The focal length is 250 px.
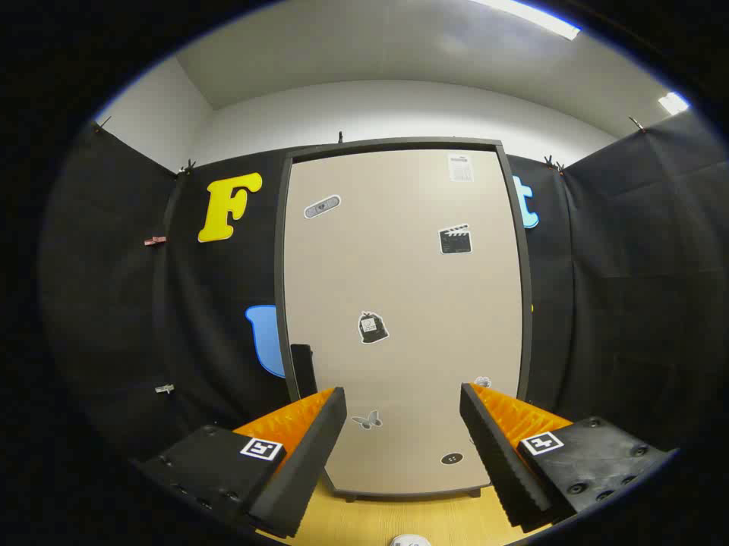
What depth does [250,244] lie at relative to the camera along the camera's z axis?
86.9 cm

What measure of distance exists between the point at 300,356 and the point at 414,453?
282 mm

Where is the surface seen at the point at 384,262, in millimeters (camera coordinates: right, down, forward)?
(28, -17, 354)

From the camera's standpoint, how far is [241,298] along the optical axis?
0.835 meters

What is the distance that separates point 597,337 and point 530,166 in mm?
985

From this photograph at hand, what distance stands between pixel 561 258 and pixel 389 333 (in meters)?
0.988

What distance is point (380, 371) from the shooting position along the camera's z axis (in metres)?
0.340

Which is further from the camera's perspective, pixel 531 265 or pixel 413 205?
pixel 531 265

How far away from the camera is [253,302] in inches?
32.83

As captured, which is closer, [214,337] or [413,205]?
[413,205]

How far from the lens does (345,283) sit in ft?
1.186

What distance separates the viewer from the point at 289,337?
14.52 inches

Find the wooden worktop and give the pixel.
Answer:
[395,523]

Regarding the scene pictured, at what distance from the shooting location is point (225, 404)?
74.7 centimetres

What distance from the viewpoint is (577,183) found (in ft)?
2.643

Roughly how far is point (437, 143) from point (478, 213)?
0.164 m

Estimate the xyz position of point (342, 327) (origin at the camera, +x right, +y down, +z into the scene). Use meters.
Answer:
(-0.034, 0.090, 0.355)

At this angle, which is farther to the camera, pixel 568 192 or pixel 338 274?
pixel 568 192
